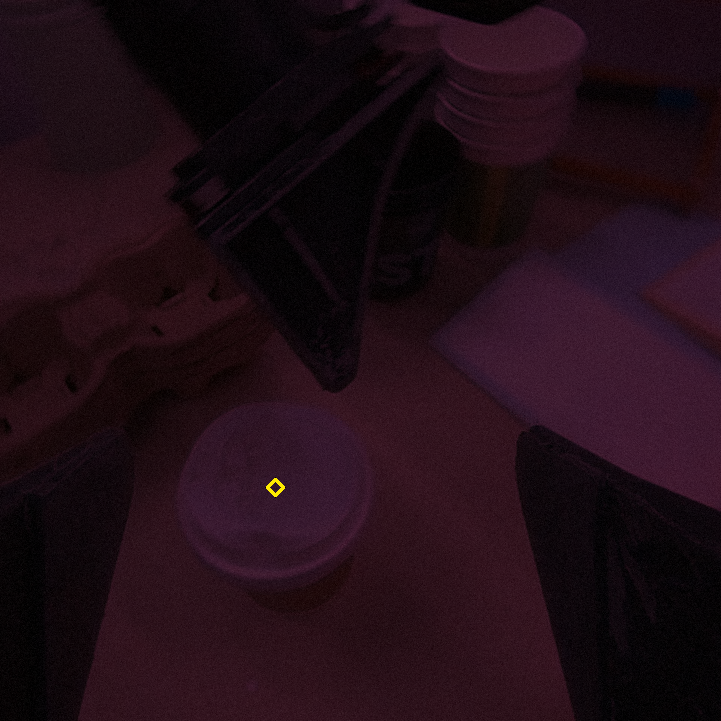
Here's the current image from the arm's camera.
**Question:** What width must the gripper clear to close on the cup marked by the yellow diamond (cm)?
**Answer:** 8.2 cm

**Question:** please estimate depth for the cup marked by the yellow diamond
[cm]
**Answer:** 27.5 cm

